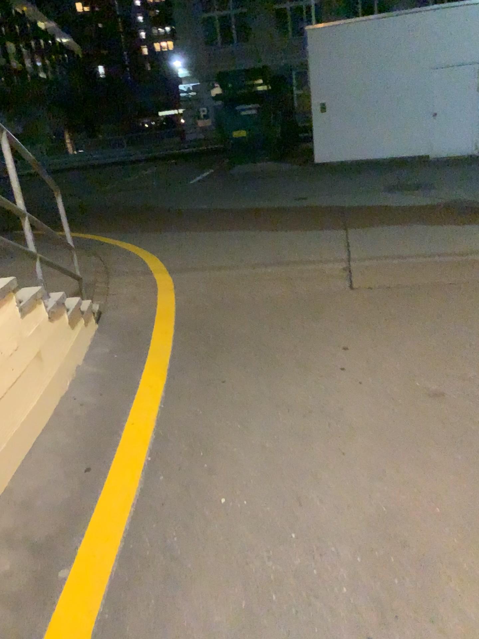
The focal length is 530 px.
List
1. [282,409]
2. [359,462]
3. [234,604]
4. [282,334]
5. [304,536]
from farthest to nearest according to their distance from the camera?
[282,334] → [282,409] → [359,462] → [304,536] → [234,604]

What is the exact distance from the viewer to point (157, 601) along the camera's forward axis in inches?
66.5

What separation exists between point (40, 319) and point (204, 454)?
116 centimetres

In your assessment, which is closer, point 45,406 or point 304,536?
point 304,536

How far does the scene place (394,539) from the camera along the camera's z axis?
182cm

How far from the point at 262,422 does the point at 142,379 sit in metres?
0.90

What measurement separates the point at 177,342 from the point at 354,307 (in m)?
1.32

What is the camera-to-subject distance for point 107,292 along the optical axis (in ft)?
16.1

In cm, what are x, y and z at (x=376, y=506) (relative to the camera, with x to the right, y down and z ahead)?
(52, 72, 197)

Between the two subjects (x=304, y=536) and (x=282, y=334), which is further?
(x=282, y=334)

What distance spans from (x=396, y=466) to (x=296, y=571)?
666mm

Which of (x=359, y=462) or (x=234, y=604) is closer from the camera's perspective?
(x=234, y=604)

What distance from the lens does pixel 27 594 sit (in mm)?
1756

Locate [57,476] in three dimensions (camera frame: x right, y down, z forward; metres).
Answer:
(-0.80, 0.73, 2.34)

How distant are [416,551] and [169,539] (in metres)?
0.86

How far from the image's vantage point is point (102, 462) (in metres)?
2.42

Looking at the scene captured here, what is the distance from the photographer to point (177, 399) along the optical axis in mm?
2896

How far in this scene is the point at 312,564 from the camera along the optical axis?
1.76m

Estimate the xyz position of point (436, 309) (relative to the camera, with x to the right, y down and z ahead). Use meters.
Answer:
(1.37, -0.02, 3.65)

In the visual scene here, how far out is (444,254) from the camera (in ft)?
15.9

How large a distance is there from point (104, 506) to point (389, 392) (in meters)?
1.49

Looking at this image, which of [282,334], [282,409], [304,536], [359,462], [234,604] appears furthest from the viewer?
[282,334]

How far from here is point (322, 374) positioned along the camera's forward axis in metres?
2.97
